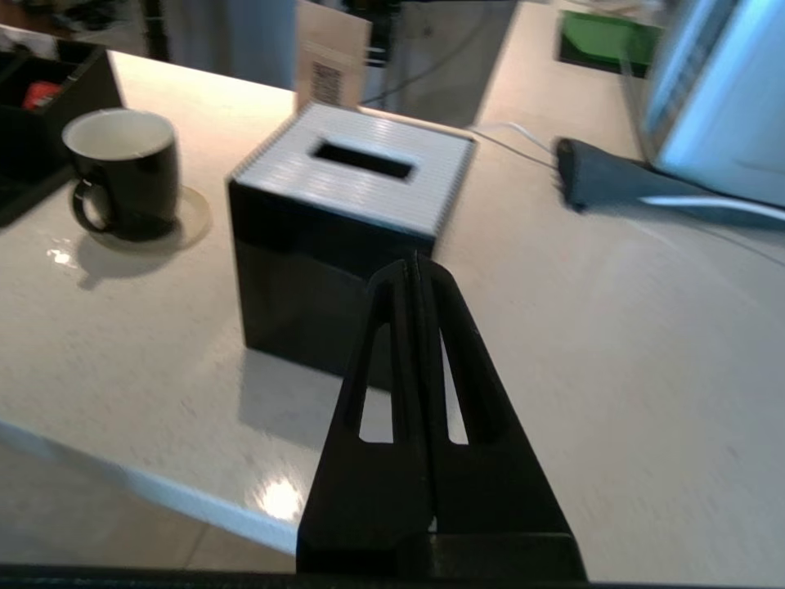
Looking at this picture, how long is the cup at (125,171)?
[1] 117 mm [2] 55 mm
1

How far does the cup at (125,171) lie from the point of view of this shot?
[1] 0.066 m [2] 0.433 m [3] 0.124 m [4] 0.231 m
2

